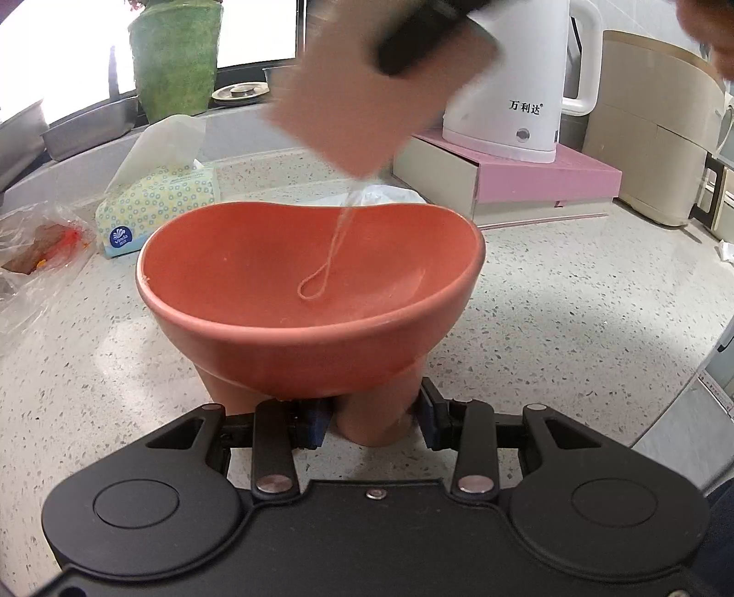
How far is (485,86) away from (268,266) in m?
0.279

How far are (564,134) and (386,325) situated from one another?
0.624 m

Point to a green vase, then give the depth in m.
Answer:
[177,55], 0.259 m

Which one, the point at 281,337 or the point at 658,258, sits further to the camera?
the point at 658,258

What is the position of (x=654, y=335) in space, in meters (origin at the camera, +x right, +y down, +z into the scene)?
(0.228, 0.027, 0.207)

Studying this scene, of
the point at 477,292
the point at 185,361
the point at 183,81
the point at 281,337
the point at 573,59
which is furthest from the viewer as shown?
the point at 573,59

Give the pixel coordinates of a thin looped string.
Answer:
[321, 271]

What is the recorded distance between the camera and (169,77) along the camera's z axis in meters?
0.274

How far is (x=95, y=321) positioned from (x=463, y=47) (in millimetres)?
292

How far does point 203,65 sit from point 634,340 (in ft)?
1.684

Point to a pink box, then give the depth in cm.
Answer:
(528, 179), 29.9 cm

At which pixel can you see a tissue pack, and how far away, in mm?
[156, 207], 264 mm

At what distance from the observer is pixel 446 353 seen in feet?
0.637

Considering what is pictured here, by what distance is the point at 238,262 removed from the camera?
164 mm

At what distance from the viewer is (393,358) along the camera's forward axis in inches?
3.50

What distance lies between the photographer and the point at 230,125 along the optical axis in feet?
1.102

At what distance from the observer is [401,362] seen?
0.093m

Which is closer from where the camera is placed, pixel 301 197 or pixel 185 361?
pixel 185 361

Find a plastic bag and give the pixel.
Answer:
(32, 244)

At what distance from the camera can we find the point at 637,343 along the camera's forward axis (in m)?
0.200

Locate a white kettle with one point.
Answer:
(519, 78)

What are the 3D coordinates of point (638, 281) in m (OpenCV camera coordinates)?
(0.266, -0.020, 0.267)

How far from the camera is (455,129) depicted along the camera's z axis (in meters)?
0.332
